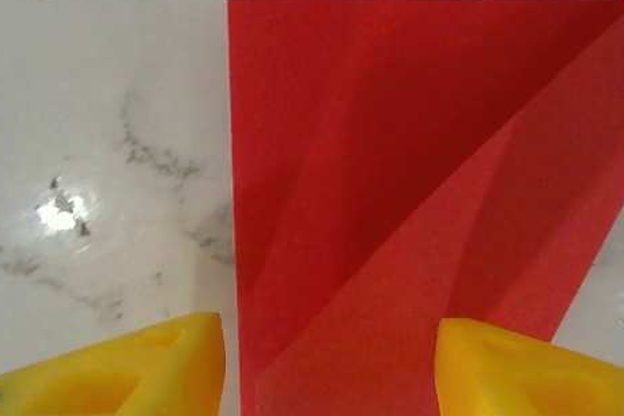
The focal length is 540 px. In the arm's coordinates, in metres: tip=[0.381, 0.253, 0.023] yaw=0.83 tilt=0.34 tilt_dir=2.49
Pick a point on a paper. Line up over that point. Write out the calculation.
Paper: pixel (439, 201)
Spot straight below the gripper: (333, 344)
Offset right in the image ≈ 0.019 m
Offset up in the image ≈ 0.025 m
Image right, in the arm's axes = (cos(yaw), sin(yaw)) = (cos(0.83), sin(0.83)) = (0.675, 0.738)
Image up, in the arm's axes = (-sin(yaw), cos(yaw)) = (-0.738, 0.675)
Move = offset right · image right + offset up · image up = 0.019 · (0.675, 0.738) + 0.025 · (-0.738, 0.675) = (-0.006, 0.031) m
Goal = tip + move = (0.381, 0.253) + (-0.006, 0.031) = (0.375, 0.284) m
Distance to move = √((-0.006)² + 0.031²) = 0.032 m
Lined up to begin with (within 0.02 m)? 0.032 ≥ 0.02, so no
